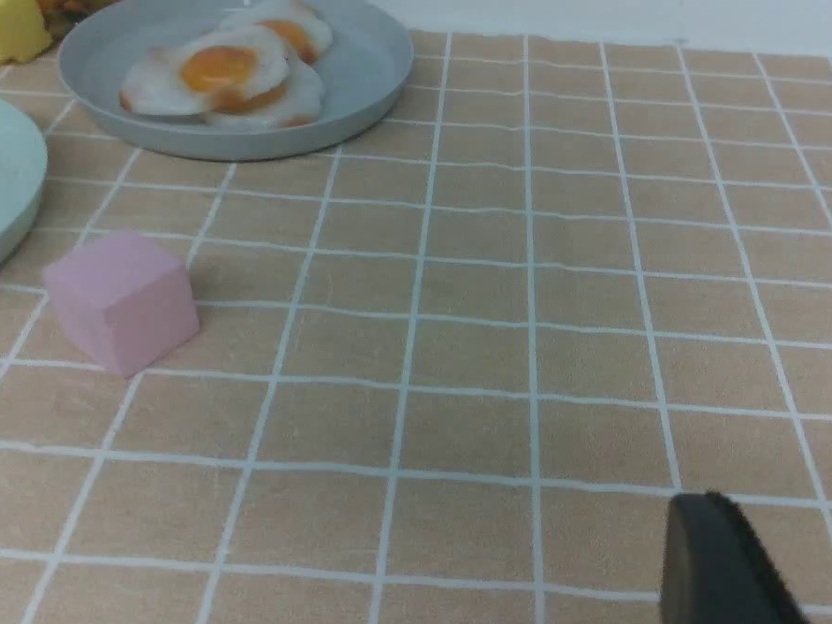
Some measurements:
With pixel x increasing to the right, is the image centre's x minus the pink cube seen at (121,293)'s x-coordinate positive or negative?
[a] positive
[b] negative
a
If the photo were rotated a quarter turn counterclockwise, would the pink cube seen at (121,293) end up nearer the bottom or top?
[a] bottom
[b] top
a
